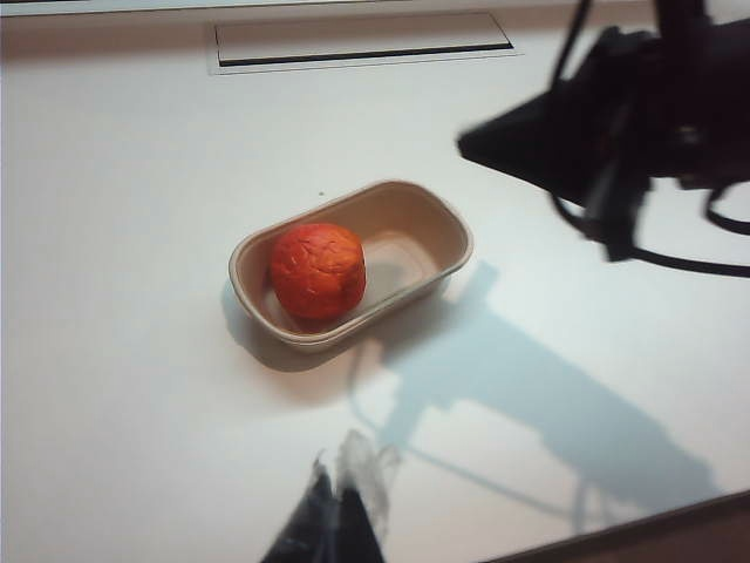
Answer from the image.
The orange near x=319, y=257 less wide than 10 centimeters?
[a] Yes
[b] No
[a] Yes
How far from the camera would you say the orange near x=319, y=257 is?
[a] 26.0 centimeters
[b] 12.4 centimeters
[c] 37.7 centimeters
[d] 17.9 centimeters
[c] 37.7 centimeters
